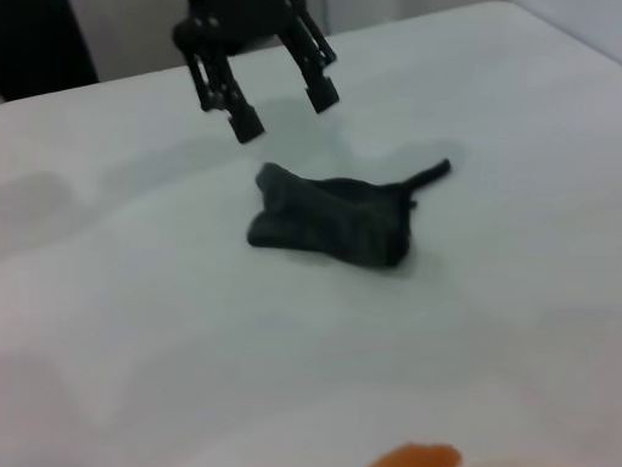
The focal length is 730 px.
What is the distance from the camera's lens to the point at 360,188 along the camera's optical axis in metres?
0.534

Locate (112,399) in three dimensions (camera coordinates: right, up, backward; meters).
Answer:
(-0.110, -0.092, -0.411)

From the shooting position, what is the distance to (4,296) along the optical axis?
0.494m

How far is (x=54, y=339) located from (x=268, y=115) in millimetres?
300

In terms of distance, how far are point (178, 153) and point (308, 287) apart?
8.68 inches

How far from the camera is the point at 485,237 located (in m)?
0.496

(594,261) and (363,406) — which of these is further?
(594,261)

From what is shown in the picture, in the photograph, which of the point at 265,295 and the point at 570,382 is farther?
the point at 265,295

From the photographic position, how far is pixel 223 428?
0.387m

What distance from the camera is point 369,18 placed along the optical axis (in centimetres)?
162.2

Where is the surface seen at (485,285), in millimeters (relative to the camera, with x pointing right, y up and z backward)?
(108, -33, -457)

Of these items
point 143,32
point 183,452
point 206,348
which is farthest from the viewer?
point 143,32

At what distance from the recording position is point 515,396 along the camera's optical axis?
0.385m

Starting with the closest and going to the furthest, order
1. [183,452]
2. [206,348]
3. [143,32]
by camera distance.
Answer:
1. [183,452]
2. [206,348]
3. [143,32]

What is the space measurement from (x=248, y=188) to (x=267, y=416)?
0.228 metres

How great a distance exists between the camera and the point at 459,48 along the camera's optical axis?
74.9 cm

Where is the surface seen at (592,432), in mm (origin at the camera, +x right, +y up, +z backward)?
(138, -98, -364)

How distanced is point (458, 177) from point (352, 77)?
20.7 cm

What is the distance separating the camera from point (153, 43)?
73.43 inches

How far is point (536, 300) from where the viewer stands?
44.2 centimetres

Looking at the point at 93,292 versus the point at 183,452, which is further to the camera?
the point at 93,292

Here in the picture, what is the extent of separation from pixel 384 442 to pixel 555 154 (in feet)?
0.993

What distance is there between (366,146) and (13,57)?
89.9 centimetres
